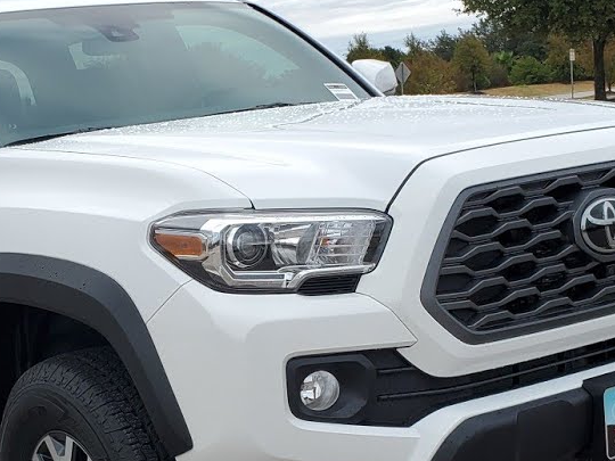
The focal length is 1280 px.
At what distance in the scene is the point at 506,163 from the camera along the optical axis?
312 cm

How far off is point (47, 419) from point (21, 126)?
3.54ft

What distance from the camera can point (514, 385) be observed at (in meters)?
3.18

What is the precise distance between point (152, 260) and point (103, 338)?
717 mm

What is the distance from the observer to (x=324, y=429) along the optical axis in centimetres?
293

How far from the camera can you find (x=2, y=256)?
3.50m

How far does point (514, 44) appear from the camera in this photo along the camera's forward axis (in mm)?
74700

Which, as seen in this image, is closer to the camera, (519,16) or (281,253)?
(281,253)

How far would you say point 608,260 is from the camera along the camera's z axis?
10.8 ft

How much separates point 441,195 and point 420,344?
0.35 metres

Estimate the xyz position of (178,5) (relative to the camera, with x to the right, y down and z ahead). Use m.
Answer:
(-0.50, -0.88, 4.99)

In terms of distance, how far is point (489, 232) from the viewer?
3.08 meters

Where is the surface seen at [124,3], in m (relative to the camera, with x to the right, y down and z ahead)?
(-0.69, -0.85, 4.81)

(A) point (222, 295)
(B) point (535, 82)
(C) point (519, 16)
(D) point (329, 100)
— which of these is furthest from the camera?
(B) point (535, 82)

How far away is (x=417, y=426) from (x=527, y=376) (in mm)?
384

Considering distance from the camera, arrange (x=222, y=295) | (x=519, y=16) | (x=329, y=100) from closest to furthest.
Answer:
(x=222, y=295) → (x=329, y=100) → (x=519, y=16)

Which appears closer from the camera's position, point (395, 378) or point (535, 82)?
point (395, 378)

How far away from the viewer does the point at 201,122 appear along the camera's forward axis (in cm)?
408

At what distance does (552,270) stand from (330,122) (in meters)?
0.91

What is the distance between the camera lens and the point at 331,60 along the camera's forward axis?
5206 mm

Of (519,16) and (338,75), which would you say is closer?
(338,75)

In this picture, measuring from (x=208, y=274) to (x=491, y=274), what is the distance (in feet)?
2.19

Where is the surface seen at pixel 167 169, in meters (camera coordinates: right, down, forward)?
(-0.35, -0.15, 3.18)
